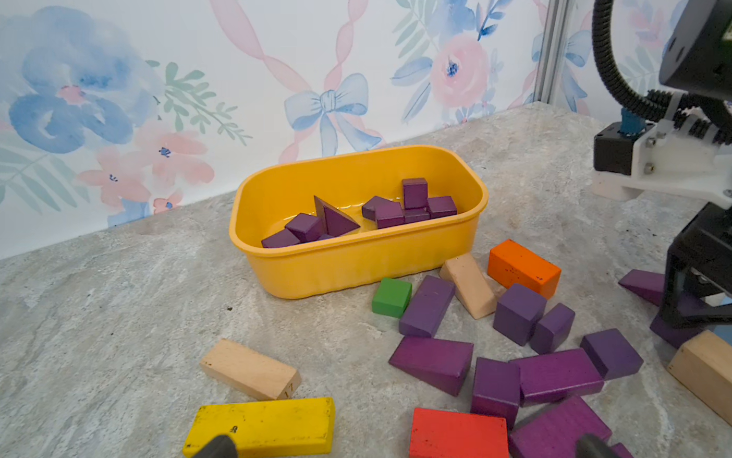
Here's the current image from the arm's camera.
the yellow bin at pixel (346, 266) z-depth (centimeters): 32
point (19, 248) range from camera (centimeters): 48
nearest to cam (point (10, 278)|point (153, 160)): point (10, 278)
point (563, 453) depth value (centimeters): 19
point (354, 257) distance from lens (centimeters): 31
point (137, 368) depth (centimeters): 30
viewer distance to point (710, 233) (centimeters): 17
